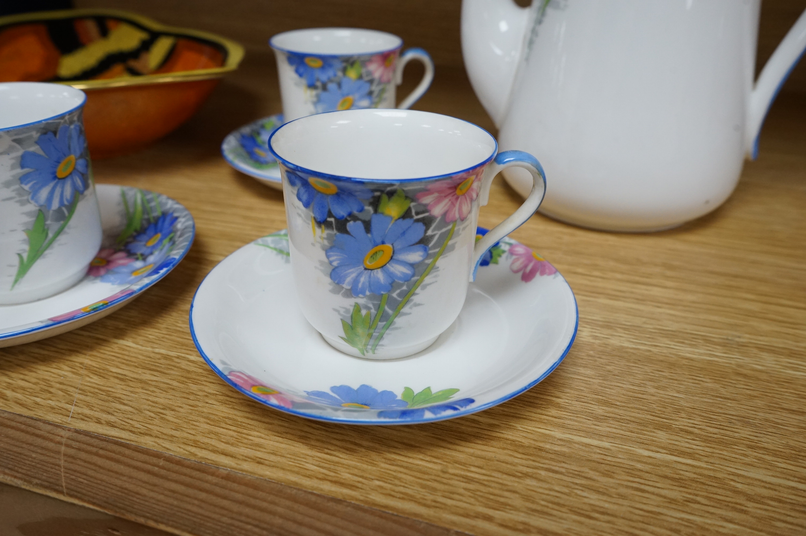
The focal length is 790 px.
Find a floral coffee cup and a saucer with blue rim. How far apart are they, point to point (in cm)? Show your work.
Floral coffee cup: at (389, 221), depth ~ 21.3 cm
Saucer with blue rim: at (399, 389), depth ~ 22.7 cm
Difference in the image plane ~ 4.8 cm
Depth difference = 22.7 - 21.3 = 1.4 cm
Distance = sqrt(difference in the image plane**2 + depth difference**2) = sqrt(4.8**2 + 1.4**2) = 5.0 cm
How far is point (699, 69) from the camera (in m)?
0.269
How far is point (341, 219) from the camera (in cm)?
21.4
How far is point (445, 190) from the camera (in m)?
0.213
